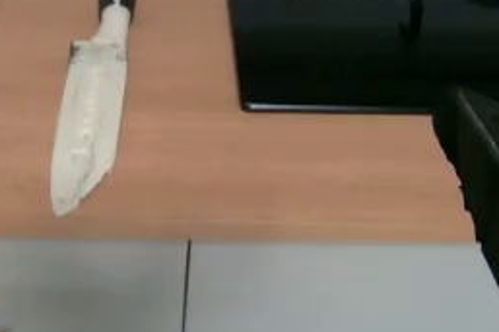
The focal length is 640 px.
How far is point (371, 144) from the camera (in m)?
0.412
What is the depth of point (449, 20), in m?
0.508
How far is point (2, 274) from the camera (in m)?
0.426
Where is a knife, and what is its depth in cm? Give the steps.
Pixel: (90, 101)
Opposite edges: (65, 83), (125, 91)
Span in the image = sqrt((125 - 65)**2 + (91 - 83)**2) = 61 px
Real span ~ 4.1 cm
Distance = focal length * real span / span in the image = 640 * 4.1 / 61 = 43.0 cm
